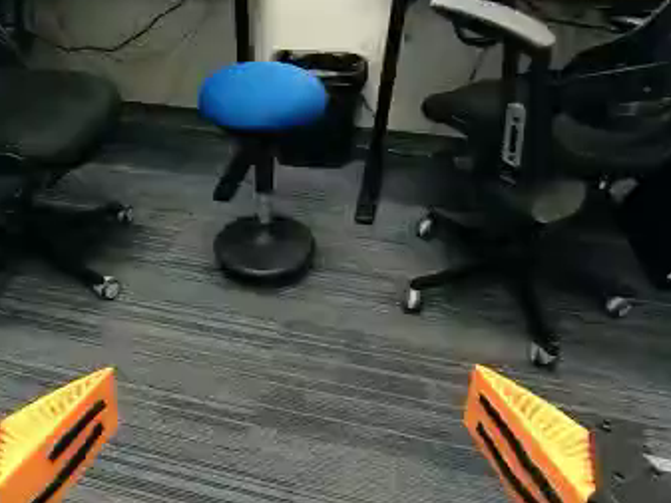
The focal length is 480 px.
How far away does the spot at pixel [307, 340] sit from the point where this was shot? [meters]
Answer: Around 1.29 metres.
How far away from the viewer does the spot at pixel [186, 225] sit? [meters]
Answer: That's 1.65 metres.
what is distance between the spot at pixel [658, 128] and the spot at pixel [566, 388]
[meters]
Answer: That's roughly 0.64 metres.
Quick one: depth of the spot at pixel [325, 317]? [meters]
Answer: That's 1.37 metres.
